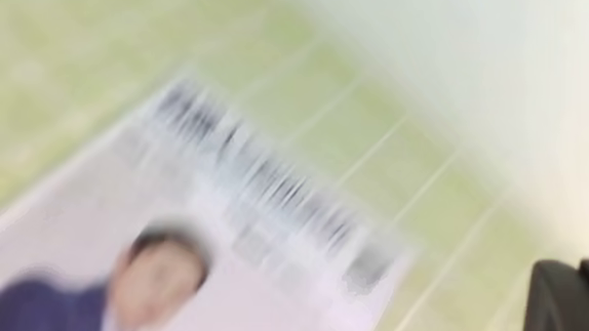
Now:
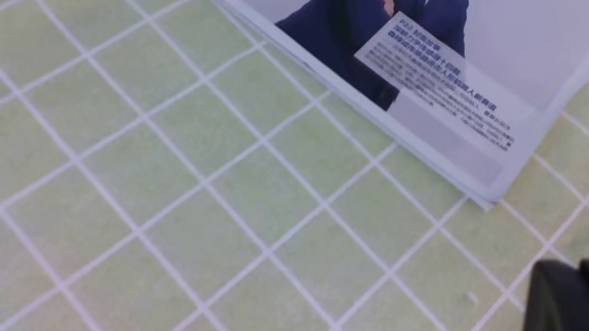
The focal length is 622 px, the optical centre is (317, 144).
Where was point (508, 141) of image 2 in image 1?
out of view
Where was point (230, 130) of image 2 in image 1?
out of view
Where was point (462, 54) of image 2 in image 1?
out of view
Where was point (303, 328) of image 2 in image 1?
out of view
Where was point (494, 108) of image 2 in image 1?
out of view
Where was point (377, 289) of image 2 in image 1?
out of view
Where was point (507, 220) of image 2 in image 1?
out of view
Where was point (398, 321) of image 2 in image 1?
out of view
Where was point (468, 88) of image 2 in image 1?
out of view
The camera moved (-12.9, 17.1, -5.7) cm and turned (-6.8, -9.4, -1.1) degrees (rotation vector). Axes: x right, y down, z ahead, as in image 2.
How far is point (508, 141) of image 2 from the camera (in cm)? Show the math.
Match in image 1: out of view, so can't triangulate
Depth ≈ 36.2 cm
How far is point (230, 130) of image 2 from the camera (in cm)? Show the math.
Match in image 1: out of view, so can't triangulate
Depth ≈ 32.7 cm
